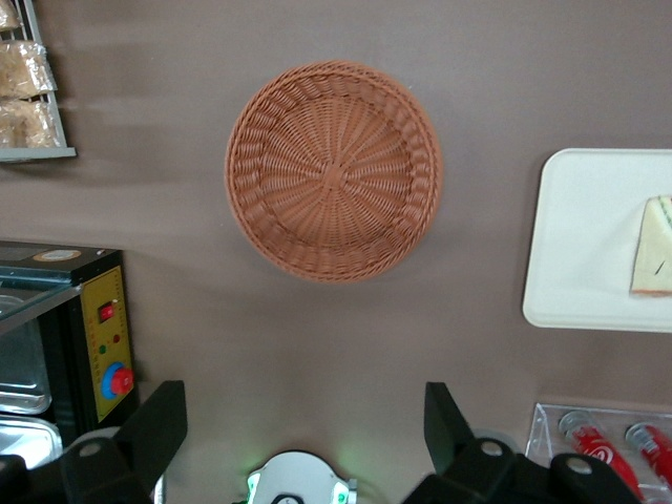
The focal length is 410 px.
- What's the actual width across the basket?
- 28.9 centimetres
